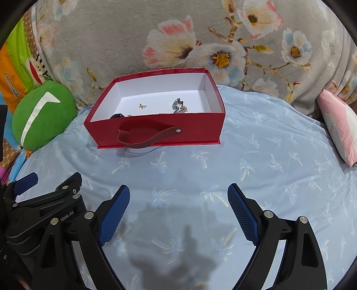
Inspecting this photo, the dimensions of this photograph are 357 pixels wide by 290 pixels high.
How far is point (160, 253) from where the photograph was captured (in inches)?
6.17

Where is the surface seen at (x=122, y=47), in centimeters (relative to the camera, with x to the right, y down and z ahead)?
(-18.9, -33.7, 33.2)

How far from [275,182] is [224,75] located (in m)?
0.387

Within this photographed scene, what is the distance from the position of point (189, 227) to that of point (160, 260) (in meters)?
0.070

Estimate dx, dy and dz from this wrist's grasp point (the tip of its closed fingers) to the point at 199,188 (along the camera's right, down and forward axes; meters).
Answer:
(0.035, 0.031, 0.110)

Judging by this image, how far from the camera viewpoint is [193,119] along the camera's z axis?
26.7cm

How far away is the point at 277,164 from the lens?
26.3cm

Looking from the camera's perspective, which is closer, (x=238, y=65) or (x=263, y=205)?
(x=263, y=205)

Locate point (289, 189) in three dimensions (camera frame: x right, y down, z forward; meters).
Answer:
(0.229, 0.083, 0.211)

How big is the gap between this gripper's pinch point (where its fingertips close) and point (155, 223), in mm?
109

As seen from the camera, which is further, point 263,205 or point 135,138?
point 135,138

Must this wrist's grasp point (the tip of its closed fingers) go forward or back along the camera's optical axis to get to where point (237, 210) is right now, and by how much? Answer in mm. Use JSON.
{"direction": "back", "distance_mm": 38}

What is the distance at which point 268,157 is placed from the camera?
280mm

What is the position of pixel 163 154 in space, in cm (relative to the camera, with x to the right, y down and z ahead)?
(-3.7, 0.9, 30.6)

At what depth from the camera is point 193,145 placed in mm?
324

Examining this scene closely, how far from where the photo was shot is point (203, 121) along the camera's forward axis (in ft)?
0.884

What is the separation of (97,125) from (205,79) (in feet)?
1.160

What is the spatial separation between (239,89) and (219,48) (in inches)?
7.61

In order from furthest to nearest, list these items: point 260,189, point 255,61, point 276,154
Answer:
1. point 255,61
2. point 276,154
3. point 260,189

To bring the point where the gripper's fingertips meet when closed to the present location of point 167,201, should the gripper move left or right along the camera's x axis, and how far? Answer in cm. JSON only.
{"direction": "left", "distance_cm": 2.1}

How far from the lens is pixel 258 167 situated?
0.263 metres

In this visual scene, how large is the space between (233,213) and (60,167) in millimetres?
435

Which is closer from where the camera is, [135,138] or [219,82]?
[135,138]

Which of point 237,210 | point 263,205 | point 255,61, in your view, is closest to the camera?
point 237,210

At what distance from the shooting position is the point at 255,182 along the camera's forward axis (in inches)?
9.29

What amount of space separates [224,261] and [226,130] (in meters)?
0.307

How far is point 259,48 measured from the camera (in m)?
0.313
